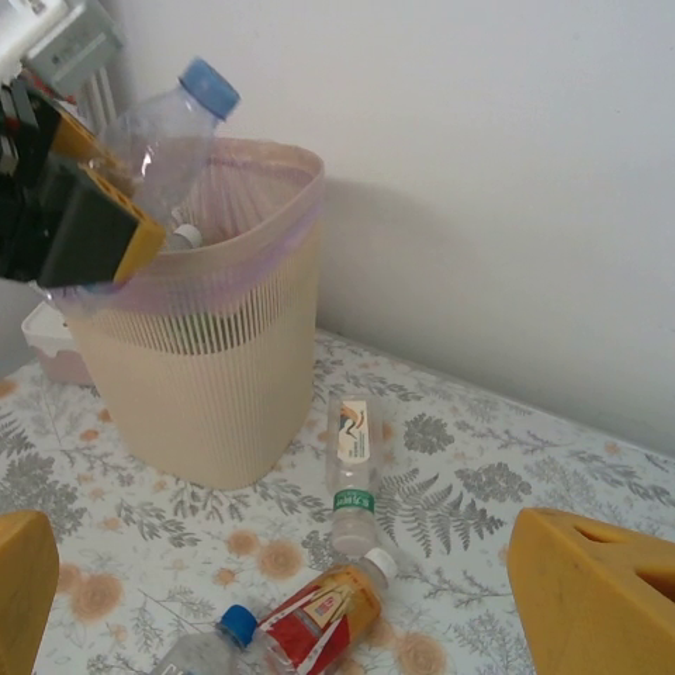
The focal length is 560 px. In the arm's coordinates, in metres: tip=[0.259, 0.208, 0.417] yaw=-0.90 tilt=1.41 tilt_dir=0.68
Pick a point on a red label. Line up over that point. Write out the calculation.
Red label: at (321, 615)
Spot straight below the gripper: below the image
Gap right in the image ≈ 0.007 m
Gap up in the image ≈ 0.165 m
Image right, in the arm's axes = (cos(yaw), sin(yaw)) = (cos(-0.90), sin(-0.90)) = (0.622, -0.783)
Image up, in the arm's axes = (-sin(yaw), cos(yaw)) = (0.783, 0.622)
Move = gap right · image right + gap up · image up = 0.007 · (0.622, -0.783) + 0.165 · (0.783, 0.622) = (0.134, 0.097) m
New position = tip + move = (0.259, 0.208) + (0.134, 0.097) = (0.393, 0.305) m
Length of the move = √(0.134² + 0.097²) = 0.165 m
Lined up before moving (within 0.02 m)? 0.165 ≥ 0.02, so no
